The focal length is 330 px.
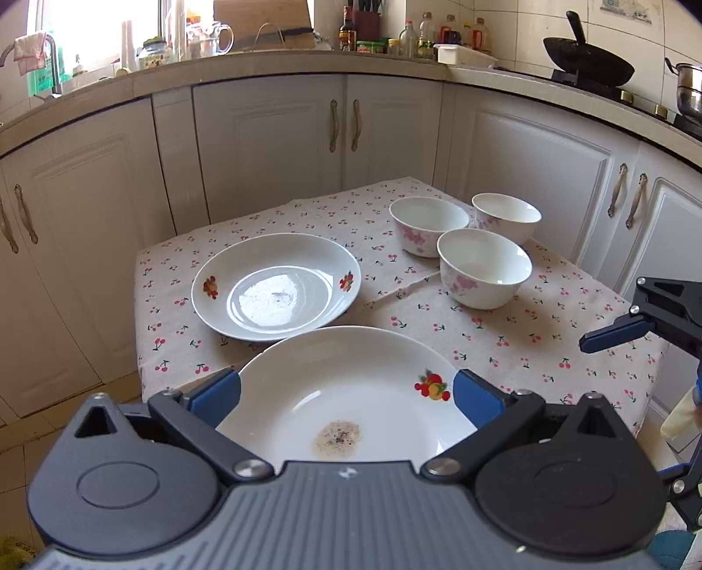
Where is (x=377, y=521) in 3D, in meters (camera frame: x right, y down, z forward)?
(0.005, 0.034, 0.041)

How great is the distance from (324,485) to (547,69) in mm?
1514

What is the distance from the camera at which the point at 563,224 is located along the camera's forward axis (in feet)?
2.434

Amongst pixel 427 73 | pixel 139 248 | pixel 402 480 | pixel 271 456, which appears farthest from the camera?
pixel 427 73

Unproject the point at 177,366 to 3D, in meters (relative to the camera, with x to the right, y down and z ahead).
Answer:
(-0.163, 0.069, 0.280)

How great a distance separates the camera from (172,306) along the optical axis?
347 millimetres

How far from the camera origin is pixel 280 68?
22.34 inches

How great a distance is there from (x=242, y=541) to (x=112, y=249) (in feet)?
2.577

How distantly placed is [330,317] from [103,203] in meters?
0.605

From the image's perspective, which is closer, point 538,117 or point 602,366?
point 602,366

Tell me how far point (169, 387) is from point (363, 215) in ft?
1.278

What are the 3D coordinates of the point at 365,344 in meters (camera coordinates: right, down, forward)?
(0.015, 0.041, 0.265)

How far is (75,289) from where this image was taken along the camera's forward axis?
0.578 metres

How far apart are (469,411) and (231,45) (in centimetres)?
80.3

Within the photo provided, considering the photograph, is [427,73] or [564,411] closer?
[564,411]

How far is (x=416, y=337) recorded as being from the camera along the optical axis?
12.43 inches

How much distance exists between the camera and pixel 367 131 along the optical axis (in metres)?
0.831

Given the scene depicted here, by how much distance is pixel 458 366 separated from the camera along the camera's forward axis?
0.284m

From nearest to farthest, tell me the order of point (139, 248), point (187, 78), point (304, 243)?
point (304, 243)
point (187, 78)
point (139, 248)

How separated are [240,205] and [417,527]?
0.803 meters

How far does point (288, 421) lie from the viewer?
227 millimetres

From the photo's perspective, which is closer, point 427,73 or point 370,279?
point 370,279

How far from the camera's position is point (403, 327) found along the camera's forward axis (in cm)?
32.7
